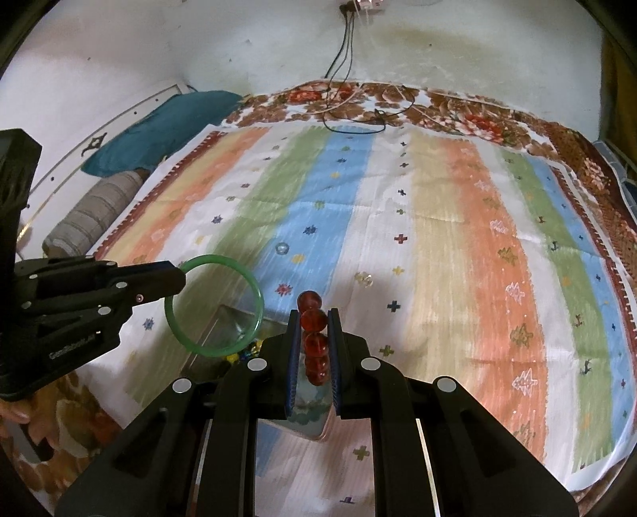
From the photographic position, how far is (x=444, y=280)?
29.8 cm

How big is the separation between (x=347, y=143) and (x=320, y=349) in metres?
0.578

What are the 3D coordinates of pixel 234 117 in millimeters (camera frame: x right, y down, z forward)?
(-335, -576, 830)

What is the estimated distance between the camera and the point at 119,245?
0.436 metres

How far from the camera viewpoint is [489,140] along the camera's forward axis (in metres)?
0.562

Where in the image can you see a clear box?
[239, 324]

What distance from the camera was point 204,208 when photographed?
1.530ft

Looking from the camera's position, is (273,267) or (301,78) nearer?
(273,267)

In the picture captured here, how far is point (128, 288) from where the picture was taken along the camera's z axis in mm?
102

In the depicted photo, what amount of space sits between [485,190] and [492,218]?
0.328 ft

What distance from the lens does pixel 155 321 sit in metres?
0.297

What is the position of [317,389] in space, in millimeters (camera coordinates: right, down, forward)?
(0, 132, 225)

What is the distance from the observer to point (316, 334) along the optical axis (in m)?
0.121

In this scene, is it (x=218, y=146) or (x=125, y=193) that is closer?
(x=125, y=193)

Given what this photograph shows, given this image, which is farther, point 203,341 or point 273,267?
point 273,267

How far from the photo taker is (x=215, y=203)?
47.4 centimetres

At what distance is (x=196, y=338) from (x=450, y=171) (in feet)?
1.886

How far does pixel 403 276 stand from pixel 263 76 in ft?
3.527

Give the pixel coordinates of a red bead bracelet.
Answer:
(313, 318)
